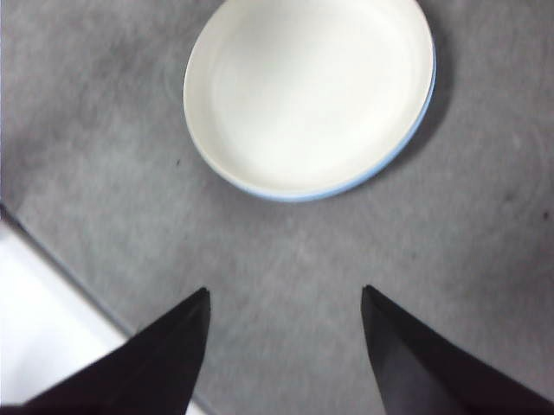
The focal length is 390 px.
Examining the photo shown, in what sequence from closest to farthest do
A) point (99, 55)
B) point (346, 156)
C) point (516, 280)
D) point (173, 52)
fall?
1. point (516, 280)
2. point (346, 156)
3. point (173, 52)
4. point (99, 55)

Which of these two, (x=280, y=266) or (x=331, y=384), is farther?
(x=280, y=266)

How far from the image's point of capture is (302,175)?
1.024 ft

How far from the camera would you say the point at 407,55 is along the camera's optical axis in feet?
0.979

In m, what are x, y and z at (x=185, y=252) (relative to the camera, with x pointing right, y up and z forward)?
(-0.088, -0.041, 0.348)

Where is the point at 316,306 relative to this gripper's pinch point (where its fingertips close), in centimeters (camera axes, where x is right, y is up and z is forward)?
(2.4, -4.6, 17.2)

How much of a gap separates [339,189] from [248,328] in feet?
0.432

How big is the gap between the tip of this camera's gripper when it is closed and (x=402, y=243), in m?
0.181

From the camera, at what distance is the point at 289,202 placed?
32.4cm

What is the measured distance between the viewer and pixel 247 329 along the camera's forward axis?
0.311m

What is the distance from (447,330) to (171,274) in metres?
0.227

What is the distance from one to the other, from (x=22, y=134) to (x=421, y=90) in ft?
1.475

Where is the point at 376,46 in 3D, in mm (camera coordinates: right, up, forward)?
(75, 130, 317)

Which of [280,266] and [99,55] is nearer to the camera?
[280,266]

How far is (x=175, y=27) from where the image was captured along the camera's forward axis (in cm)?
41.7

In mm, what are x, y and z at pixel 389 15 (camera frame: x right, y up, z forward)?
(83, 150, 308)

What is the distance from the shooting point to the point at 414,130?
0.273 meters

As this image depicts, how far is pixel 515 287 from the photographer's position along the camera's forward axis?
0.826 ft

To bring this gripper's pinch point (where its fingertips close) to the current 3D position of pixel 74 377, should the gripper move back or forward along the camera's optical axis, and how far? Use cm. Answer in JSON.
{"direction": "back", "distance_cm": 4.8}

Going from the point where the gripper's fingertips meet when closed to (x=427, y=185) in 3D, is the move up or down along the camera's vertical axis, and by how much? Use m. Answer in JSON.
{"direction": "up", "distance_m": 0.045}

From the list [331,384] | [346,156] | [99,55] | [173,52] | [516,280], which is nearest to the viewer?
[516,280]

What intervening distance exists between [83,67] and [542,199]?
0.474 meters

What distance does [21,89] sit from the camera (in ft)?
1.600

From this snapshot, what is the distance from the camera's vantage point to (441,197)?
280 millimetres

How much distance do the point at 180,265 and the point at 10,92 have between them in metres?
0.354

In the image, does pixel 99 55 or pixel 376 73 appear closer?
pixel 376 73

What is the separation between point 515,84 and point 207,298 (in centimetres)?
27.3
